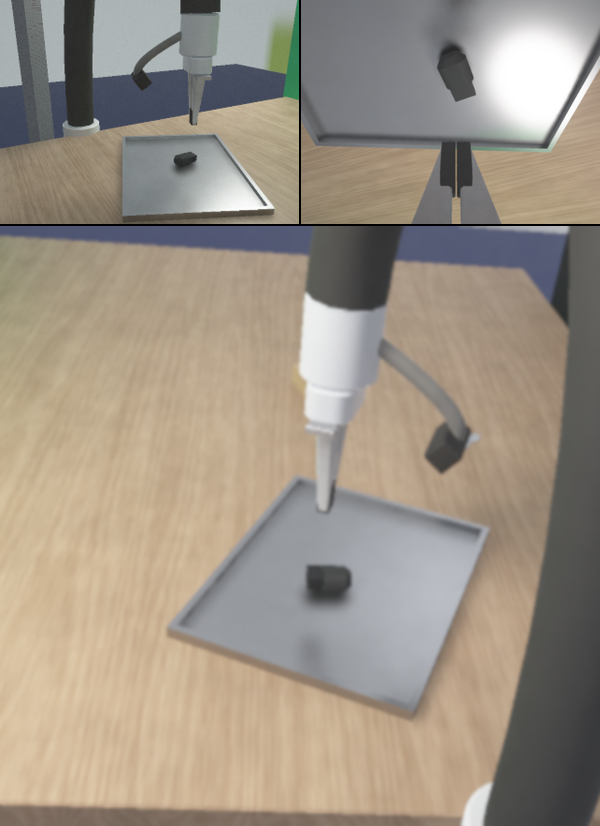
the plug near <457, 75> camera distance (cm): 15.7
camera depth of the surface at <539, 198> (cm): 33.3
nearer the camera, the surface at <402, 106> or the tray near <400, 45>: tray near <400, 45>
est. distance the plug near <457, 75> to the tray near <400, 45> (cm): 5.6
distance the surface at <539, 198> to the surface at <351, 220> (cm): 37.4
